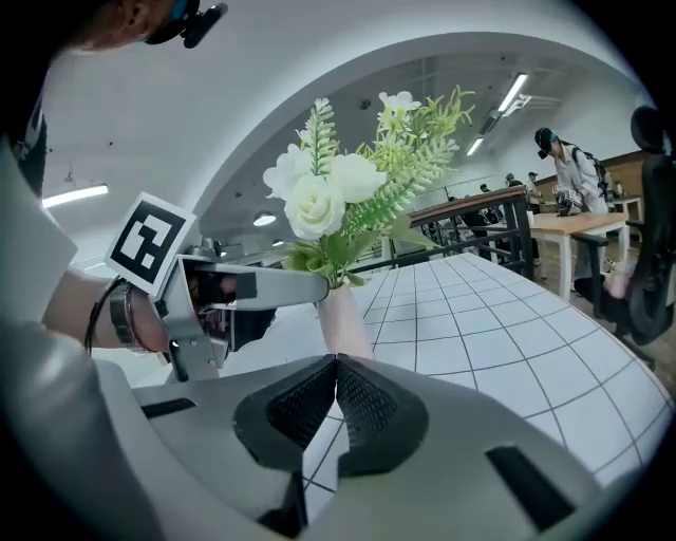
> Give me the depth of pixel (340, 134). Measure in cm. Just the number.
260.6
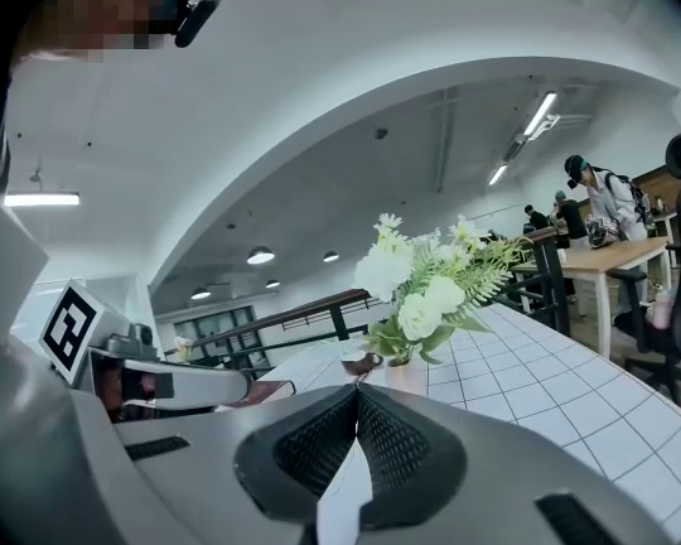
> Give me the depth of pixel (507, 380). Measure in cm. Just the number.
22.9
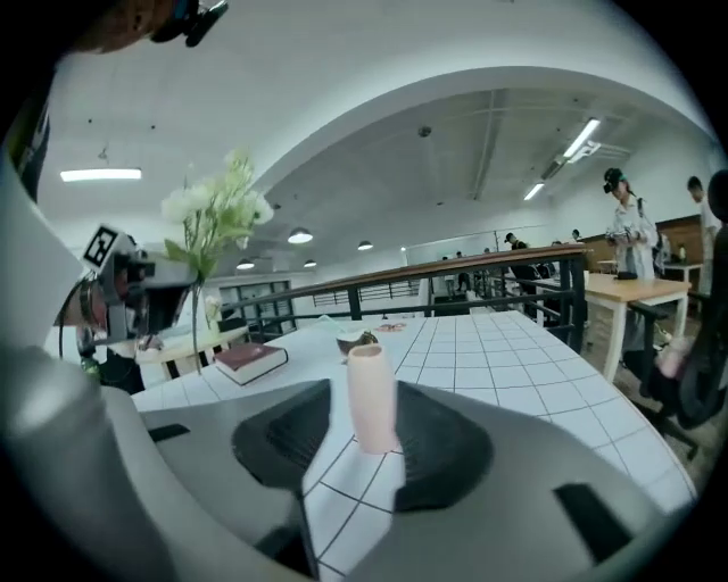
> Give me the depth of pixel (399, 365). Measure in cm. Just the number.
35.7
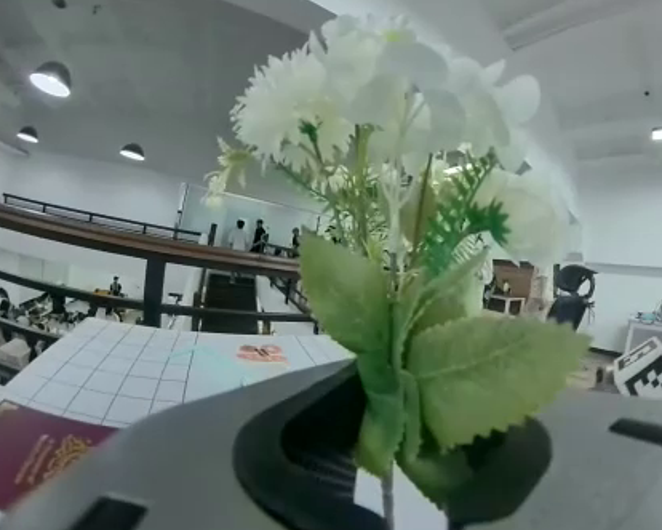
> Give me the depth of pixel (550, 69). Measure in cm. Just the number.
145.1
